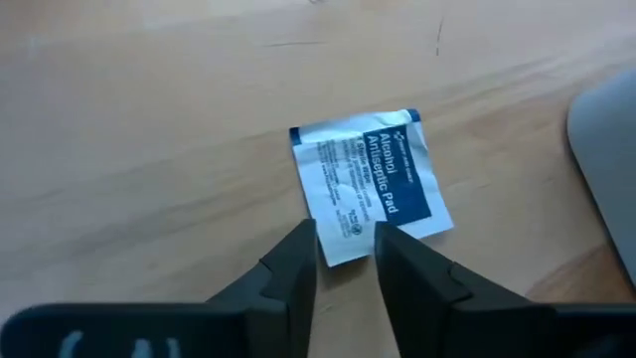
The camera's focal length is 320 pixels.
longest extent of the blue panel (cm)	3.6
